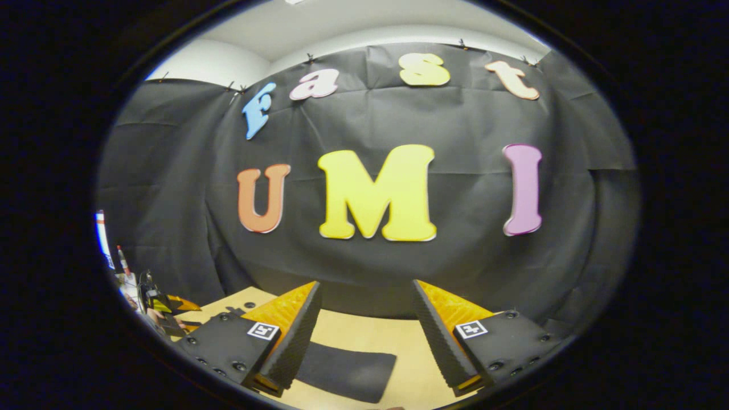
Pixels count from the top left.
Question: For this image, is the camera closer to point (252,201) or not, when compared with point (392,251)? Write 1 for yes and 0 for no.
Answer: 0

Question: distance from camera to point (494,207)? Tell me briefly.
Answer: Approximately 55 centimeters.

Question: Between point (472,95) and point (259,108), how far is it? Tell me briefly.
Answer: approx 122 centimeters

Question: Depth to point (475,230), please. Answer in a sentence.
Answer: I'd say 57 centimeters.

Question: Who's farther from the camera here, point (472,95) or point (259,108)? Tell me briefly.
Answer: Point (259,108), by depth.

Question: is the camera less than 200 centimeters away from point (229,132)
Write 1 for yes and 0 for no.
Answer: 1

